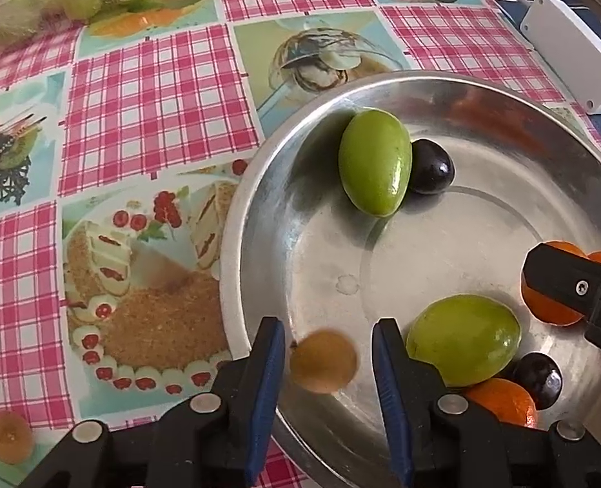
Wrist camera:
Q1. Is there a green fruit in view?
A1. yep

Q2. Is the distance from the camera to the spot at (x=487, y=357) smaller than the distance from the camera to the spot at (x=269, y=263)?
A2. yep

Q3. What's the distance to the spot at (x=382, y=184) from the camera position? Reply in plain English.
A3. Approximately 17.3 cm.

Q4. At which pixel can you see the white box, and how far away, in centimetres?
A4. (x=576, y=61), 23.9 cm

